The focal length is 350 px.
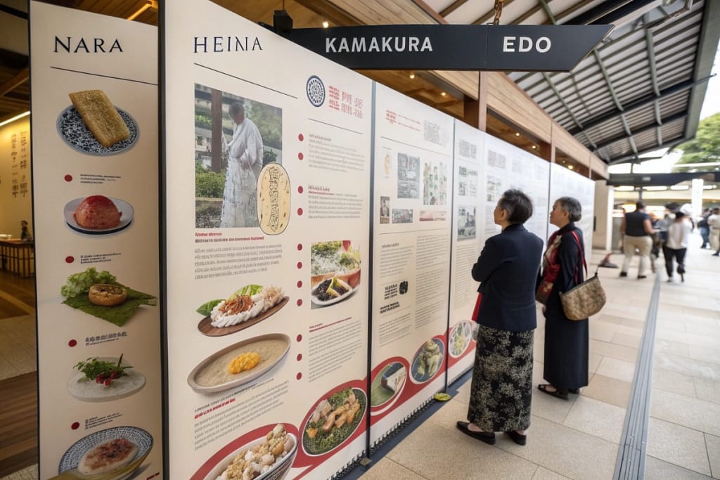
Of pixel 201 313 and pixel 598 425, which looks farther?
pixel 598 425

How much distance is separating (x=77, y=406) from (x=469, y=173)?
117 inches

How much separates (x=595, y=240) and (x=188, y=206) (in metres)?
16.2

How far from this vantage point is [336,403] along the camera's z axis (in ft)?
6.35

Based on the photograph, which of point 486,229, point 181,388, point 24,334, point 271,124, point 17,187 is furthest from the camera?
point 17,187

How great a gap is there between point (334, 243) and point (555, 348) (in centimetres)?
218

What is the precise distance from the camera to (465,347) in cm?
334

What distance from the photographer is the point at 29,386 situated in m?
2.96

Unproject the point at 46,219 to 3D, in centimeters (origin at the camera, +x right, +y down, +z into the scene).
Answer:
(-131, -8, 147)

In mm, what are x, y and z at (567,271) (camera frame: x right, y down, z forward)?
(1576, 240, 2670)

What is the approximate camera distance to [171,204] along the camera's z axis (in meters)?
1.13

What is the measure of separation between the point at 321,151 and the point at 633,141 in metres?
17.4

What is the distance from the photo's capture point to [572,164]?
955 cm

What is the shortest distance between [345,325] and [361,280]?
0.88 ft

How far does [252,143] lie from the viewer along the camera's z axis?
4.49 feet

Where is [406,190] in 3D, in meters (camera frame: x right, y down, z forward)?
(0.31, -0.33, 2.32)

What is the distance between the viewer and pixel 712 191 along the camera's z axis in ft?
85.5

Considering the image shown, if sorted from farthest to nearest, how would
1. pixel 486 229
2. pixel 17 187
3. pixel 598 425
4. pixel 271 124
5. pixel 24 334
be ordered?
pixel 17 187 > pixel 24 334 > pixel 486 229 > pixel 598 425 > pixel 271 124

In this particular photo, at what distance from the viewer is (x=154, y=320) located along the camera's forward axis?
1707mm

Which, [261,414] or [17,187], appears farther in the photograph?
[17,187]

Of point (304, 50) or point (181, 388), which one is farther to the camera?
point (304, 50)

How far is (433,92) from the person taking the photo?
432 cm

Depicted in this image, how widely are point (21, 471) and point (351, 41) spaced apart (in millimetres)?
3008
